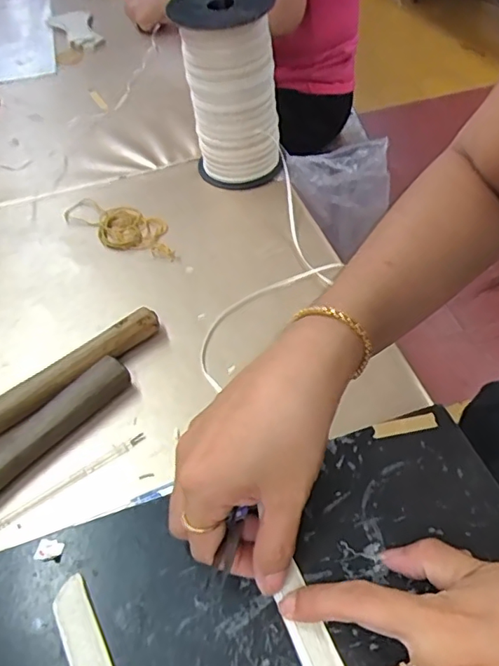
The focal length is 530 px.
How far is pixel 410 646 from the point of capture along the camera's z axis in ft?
0.75

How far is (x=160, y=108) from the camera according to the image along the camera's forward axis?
722 millimetres

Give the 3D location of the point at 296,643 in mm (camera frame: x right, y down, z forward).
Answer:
(23, 154, 263)

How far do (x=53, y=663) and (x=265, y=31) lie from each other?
1.631 ft

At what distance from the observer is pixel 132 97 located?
730 mm

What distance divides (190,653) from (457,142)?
347 millimetres

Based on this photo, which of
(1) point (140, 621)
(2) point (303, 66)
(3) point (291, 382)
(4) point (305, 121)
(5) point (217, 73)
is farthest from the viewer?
(4) point (305, 121)

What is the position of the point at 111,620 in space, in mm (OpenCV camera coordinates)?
(-71, 149, 274)

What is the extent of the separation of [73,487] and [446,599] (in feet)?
0.77

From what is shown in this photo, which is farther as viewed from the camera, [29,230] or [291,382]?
[29,230]

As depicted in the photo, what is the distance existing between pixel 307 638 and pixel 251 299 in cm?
26.5

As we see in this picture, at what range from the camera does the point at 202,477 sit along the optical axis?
0.25 metres

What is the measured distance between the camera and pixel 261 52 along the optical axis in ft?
1.58

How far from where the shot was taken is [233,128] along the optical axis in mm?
525

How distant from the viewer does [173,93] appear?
73.3 centimetres

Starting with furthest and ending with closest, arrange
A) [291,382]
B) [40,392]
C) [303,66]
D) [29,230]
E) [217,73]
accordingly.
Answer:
[303,66] > [29,230] > [217,73] > [40,392] > [291,382]

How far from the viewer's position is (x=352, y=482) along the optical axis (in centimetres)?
31.9

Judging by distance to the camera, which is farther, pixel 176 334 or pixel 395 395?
pixel 176 334

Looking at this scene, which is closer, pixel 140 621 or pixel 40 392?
pixel 140 621

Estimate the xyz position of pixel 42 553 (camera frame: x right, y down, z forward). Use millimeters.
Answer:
(-116, 124, 297)

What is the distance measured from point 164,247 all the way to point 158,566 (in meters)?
0.30

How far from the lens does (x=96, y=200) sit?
57.0 cm

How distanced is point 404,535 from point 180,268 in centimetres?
30.0
